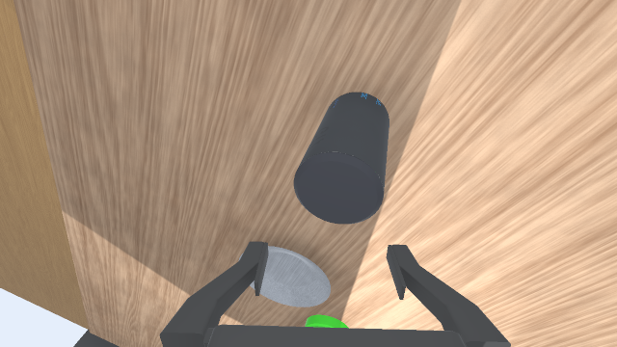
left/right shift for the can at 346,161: 1.3 cm right.
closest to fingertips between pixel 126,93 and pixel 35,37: Pixel 126,93.
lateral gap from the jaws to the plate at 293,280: 4.3 cm left.
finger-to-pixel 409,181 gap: 19.6 cm.
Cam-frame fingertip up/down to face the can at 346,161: Up.
